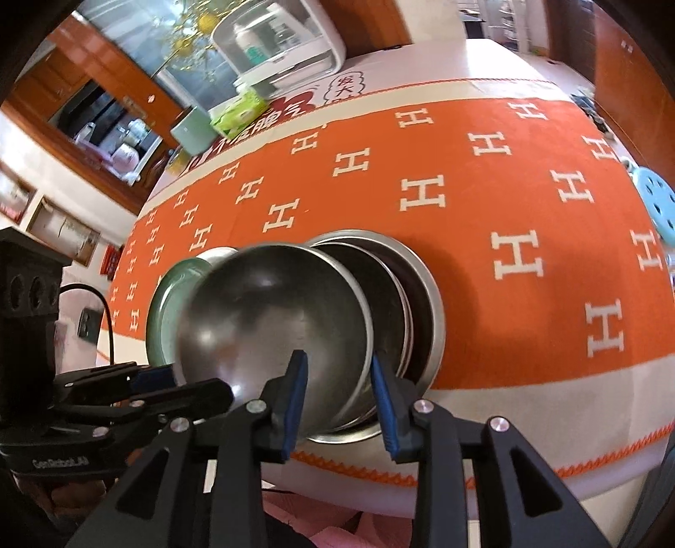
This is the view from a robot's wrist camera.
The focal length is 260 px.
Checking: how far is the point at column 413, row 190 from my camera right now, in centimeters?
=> 24.3 cm
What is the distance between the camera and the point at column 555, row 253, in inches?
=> 6.3 in
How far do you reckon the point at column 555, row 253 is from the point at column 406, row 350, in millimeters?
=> 162 mm
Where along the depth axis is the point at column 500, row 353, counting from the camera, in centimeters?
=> 16.0 cm
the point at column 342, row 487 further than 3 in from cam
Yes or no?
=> Yes
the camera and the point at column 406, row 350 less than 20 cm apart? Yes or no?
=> Yes
